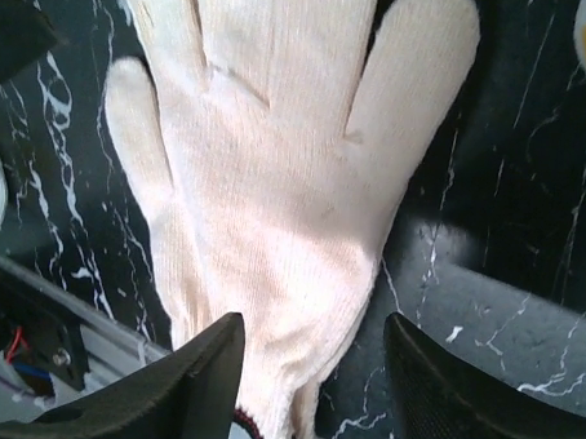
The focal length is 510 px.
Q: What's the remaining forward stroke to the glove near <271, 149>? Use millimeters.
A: 56 millimeters
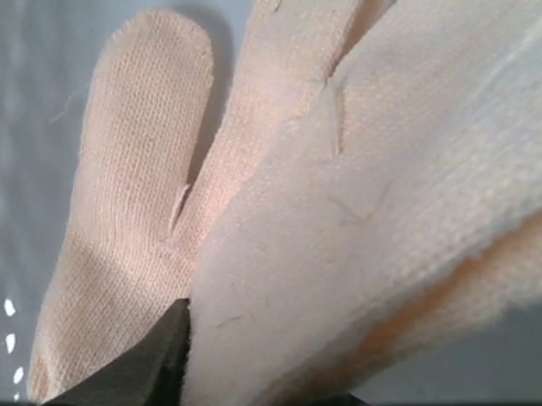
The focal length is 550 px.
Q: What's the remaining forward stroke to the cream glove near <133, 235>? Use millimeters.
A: 14 millimeters
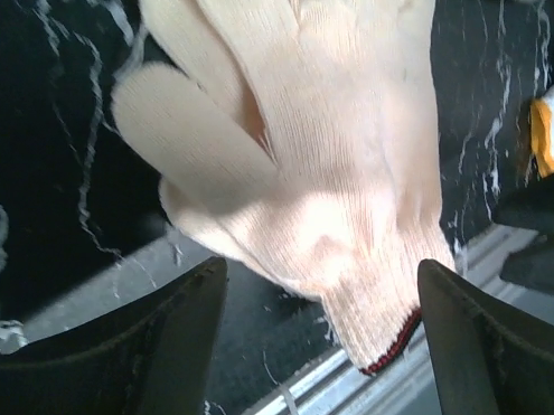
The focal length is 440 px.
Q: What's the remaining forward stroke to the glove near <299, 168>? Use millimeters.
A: 40 millimeters
